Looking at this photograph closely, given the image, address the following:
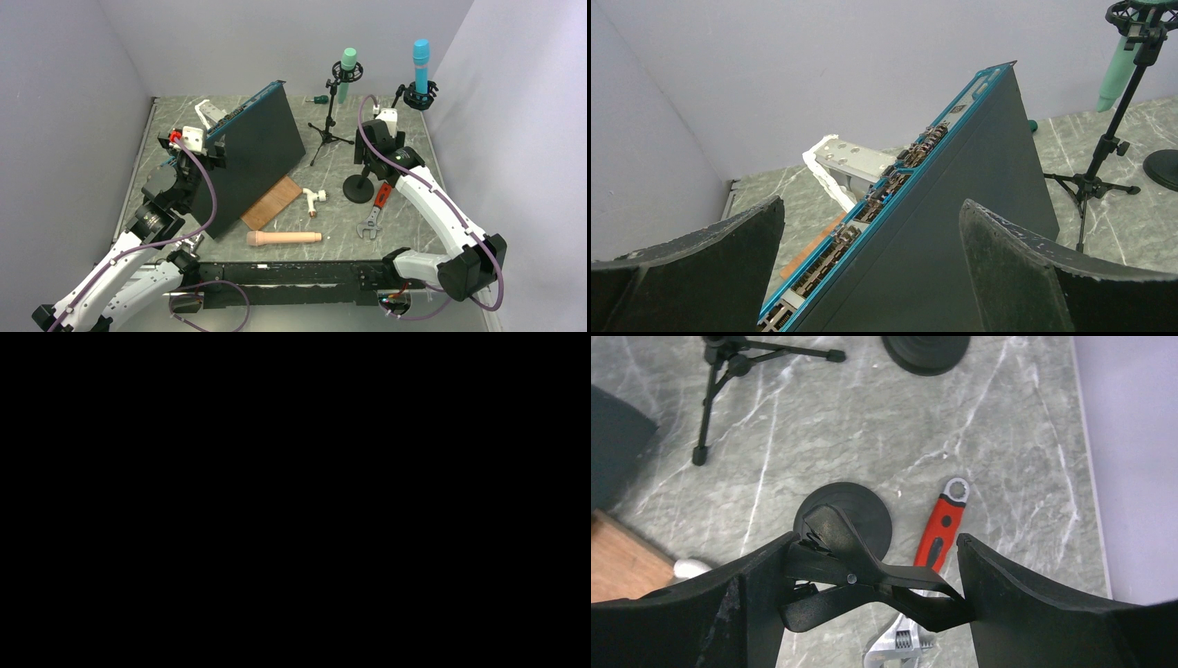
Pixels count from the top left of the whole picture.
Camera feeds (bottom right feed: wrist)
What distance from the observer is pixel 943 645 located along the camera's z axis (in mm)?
362

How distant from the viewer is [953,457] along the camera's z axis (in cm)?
36.7

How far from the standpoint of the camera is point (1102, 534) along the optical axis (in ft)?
1.340

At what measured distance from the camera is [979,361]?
0.374 m

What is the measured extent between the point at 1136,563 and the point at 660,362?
0.627 m

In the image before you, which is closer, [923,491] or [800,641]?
[800,641]

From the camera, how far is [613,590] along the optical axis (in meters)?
0.296

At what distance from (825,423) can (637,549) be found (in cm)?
23.1

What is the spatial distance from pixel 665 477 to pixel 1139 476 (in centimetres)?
55.9

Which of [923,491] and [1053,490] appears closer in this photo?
[923,491]

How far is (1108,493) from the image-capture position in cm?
41.4

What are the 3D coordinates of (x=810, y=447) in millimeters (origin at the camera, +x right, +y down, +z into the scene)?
(-90, -60, 341)

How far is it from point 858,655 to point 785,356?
0.353 meters

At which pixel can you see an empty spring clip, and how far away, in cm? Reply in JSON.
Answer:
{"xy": [868, 578], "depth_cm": 11.8}

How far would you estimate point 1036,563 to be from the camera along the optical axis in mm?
384

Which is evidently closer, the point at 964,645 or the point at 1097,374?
the point at 964,645

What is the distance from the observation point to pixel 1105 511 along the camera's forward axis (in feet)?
1.370

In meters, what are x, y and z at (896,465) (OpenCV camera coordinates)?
(0.008, -0.042, 0.356)
